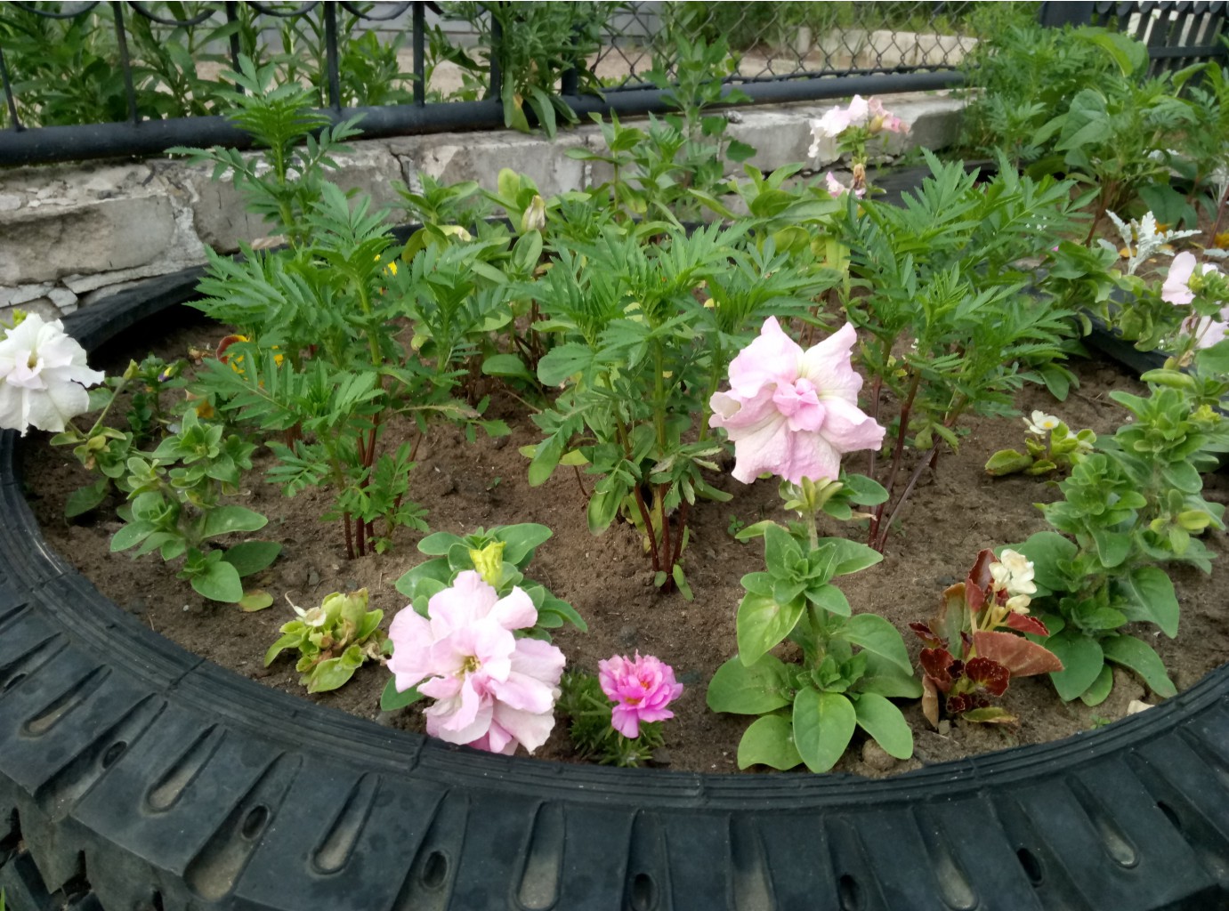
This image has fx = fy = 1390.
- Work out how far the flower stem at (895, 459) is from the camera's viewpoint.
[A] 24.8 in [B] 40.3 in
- [B] 40.3 in
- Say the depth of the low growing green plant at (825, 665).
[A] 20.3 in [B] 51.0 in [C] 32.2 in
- [C] 32.2 in
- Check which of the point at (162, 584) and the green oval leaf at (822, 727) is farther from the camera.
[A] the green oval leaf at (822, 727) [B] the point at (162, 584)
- [B] the point at (162, 584)
